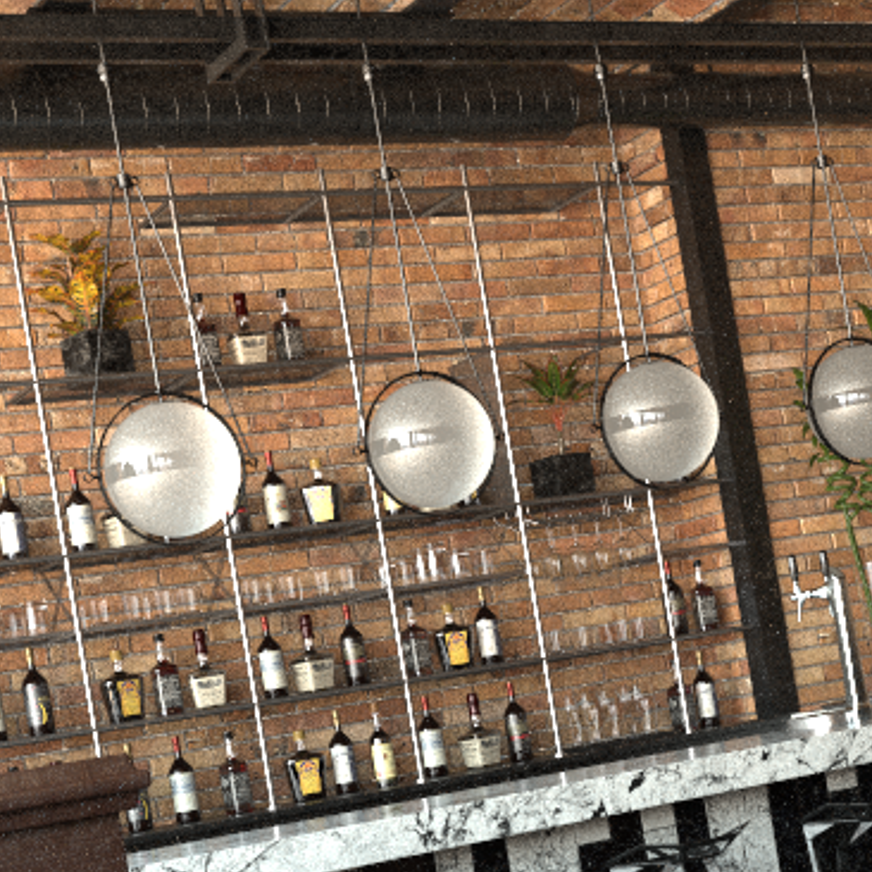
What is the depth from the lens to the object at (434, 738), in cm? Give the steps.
Edges: (425, 696), (436, 779)
True span across the line of sight: about 29.9 cm
Span in the image = sqrt((436 - 425)^2 + (779 - 696)^2) = 84 px
Focal length: about 2110 px
Distance = focal length * true span / span in the image = 2110 * 29.9 / 84 = 751.1 cm
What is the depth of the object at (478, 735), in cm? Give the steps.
Edges: (471, 690), (473, 771)
True span across the line of sight: about 29.7 cm
Span in the image = sqrt((473 - 471)^2 + (771 - 690)^2) = 81 px
Distance = focal length * true span / span in the image = 2110 * 29.7 / 81 = 773.7 cm
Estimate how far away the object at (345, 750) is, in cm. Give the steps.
Edges: (338, 715), (345, 795)
True span across the line of sight: about 28.2 cm
Span in the image = sqrt((345 - 338)^2 + (795 - 715)^2) = 80 px
Distance = focal length * true span / span in the image = 2110 * 28.2 / 80 = 743.8 cm
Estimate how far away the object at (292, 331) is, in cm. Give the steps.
Edges: (283, 288), (292, 364)
True span across the line of sight: about 26.8 cm
Span in the image = sqrt((292 - 283)^2 + (364 - 288)^2) = 77 px
Distance = focal length * true span / span in the image = 2110 * 26.8 / 77 = 734.4 cm
